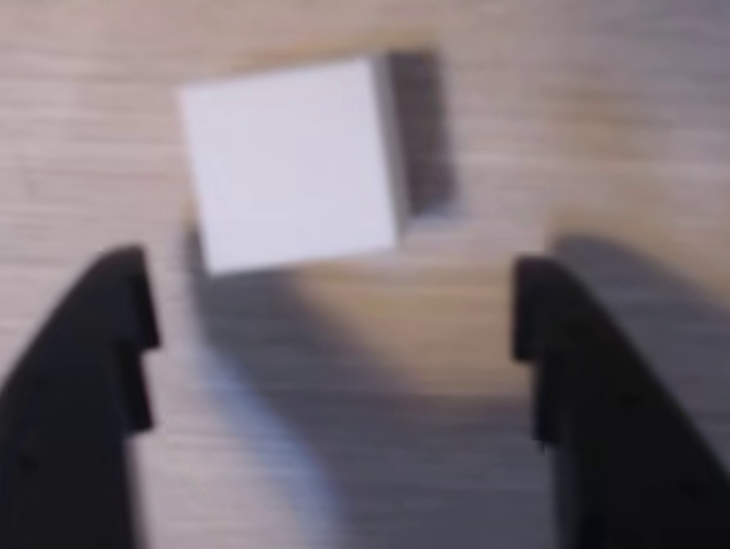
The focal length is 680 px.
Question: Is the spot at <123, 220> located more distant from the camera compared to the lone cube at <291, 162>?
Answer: yep

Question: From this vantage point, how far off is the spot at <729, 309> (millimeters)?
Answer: 131 mm

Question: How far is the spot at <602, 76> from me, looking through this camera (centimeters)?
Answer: 12.8 cm

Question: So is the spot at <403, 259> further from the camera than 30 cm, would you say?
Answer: nope

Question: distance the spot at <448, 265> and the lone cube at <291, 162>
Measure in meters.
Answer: 0.040 m

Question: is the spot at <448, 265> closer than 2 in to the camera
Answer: nope

